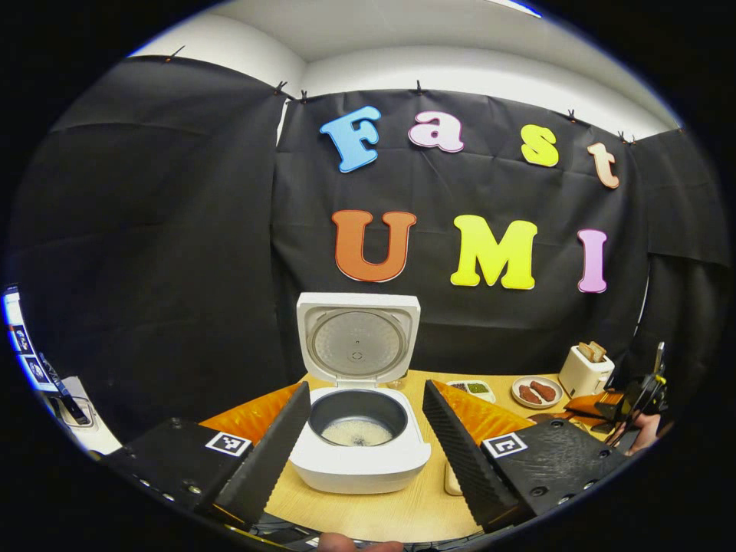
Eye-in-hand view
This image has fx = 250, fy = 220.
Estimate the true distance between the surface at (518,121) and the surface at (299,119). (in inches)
37.7 inches
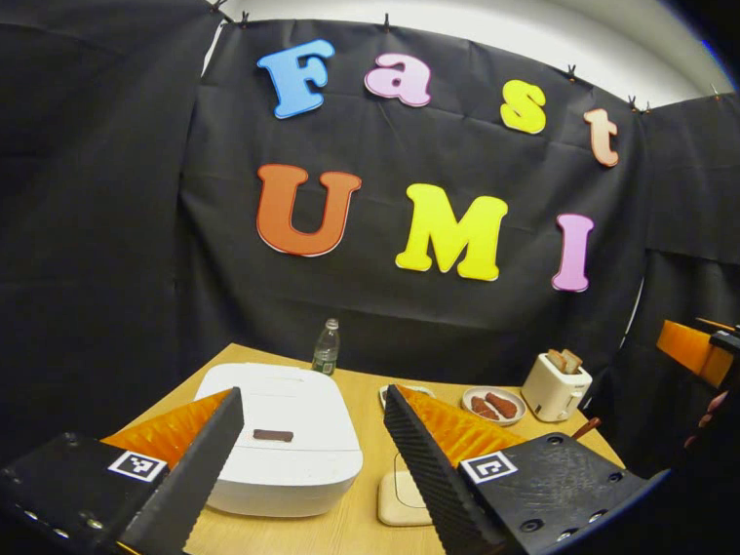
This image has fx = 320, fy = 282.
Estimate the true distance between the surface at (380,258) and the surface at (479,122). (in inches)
23.2 inches
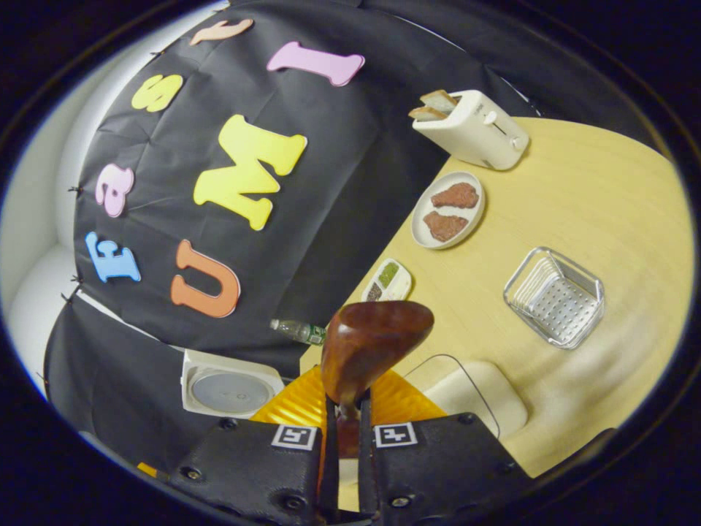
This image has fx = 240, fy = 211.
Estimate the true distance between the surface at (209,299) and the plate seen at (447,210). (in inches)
34.4 inches
